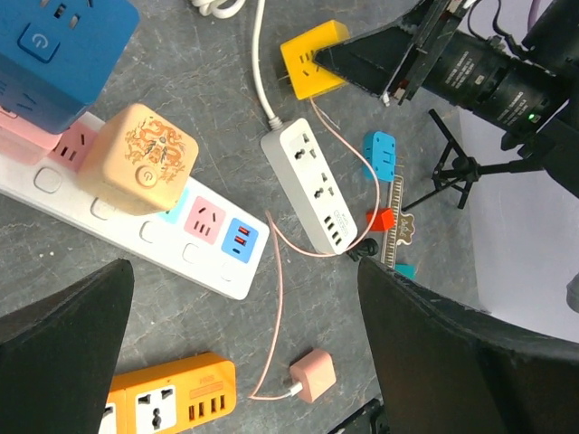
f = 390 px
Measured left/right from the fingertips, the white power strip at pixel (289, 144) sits 45 millimetres right.
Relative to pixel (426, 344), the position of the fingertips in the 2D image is higher.
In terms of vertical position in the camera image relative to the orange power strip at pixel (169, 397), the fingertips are further up.
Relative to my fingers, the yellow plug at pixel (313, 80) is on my right.
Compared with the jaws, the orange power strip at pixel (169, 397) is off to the left.
